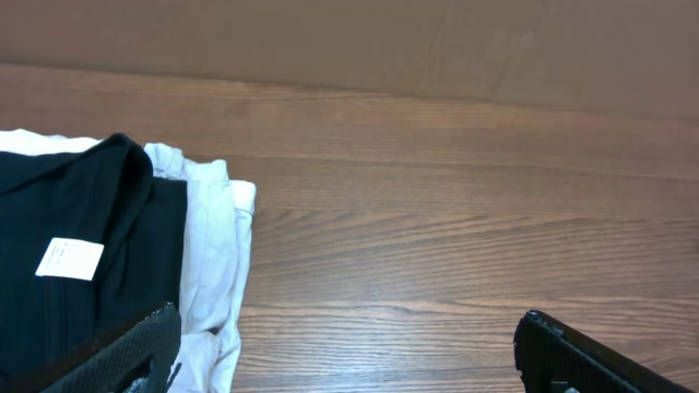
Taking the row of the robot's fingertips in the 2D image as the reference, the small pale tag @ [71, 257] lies above it.
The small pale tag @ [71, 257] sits 0.24 meters from the gripper's fingertips.
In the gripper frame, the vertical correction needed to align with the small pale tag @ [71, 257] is 0.07 meters down.
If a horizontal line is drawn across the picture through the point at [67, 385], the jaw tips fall above it.
